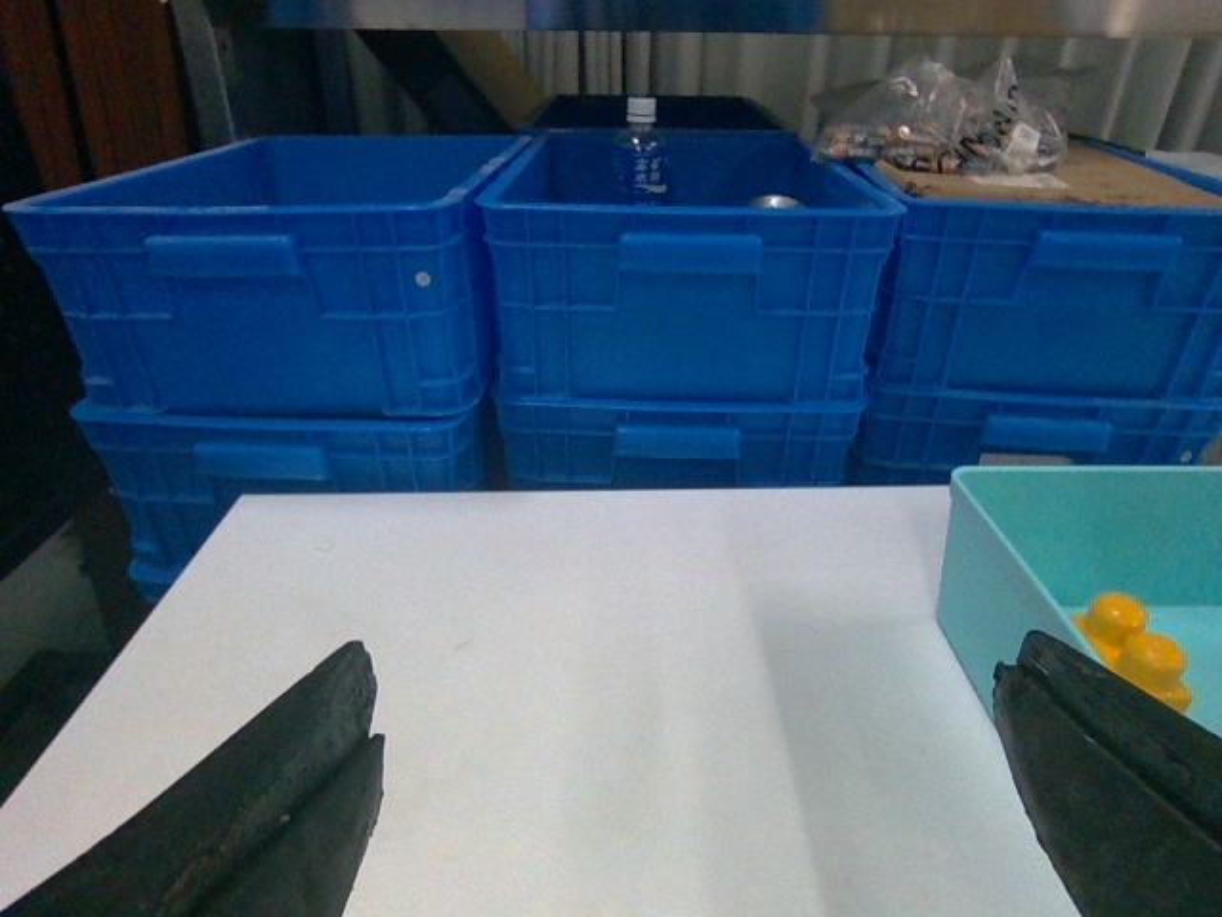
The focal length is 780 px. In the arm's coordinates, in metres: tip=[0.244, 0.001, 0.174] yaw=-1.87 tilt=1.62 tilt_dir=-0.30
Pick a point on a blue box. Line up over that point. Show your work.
Blue box: pixel (991, 554)
Spot straight below the gripper: below the image
Error right in the image ≈ 0.177 m
Error up in the image ≈ 0.248 m
Image right, in the arm's axes = (cos(yaw), sin(yaw)) = (cos(-1.87), sin(-1.87)) = (-0.295, -0.956)
Image up, in the arm's axes = (-sin(yaw), cos(yaw)) = (0.956, -0.295)
Move = error right × image right + error up × image up = 0.177 × (-0.295, -0.956) + 0.248 × (0.956, -0.295) = (0.185, -0.242) m
Target = tip + move = (0.244, 0.001) + (0.185, -0.242) = (0.429, -0.241) m
Length of the move = √(0.185² + (-0.242)²) = 0.305 m
Lined up to begin with (within 0.02 m)? 0.305 ≥ 0.02, so no
